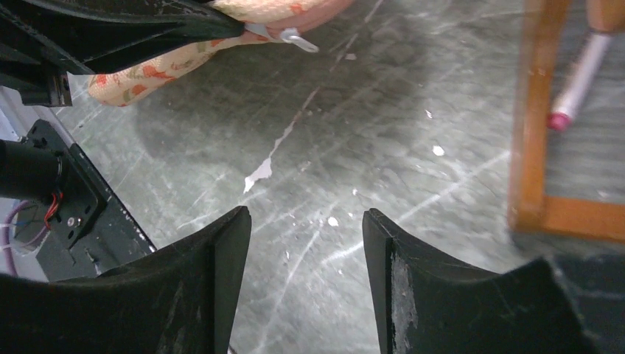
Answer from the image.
greater camera distance (pixel x=353, y=310, pixel x=30, y=133):
pixel x=30, y=133
pixel x=411, y=309 or pixel x=411, y=69 farther away:
pixel x=411, y=69
distance from camera to pixel x=435, y=42:
25 centimetres
